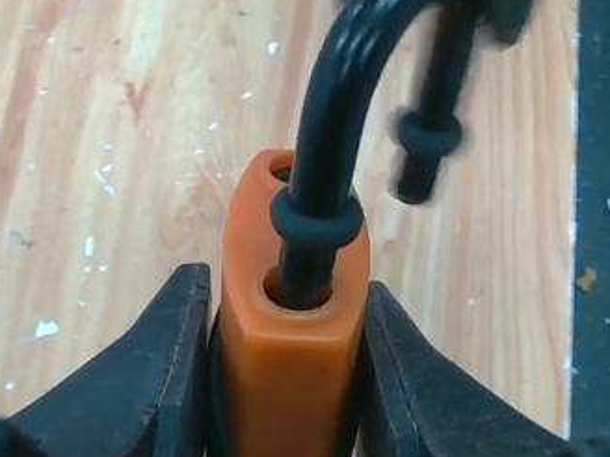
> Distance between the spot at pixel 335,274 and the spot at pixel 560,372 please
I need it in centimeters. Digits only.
23.8
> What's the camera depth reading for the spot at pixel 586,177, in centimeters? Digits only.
33.1
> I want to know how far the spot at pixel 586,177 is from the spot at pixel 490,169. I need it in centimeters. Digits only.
3.9
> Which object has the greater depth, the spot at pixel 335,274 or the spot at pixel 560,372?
spot at pixel 560,372
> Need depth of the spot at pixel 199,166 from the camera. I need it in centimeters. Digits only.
36.8
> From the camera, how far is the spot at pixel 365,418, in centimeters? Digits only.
10.8
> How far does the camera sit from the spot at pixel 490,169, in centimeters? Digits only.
33.7
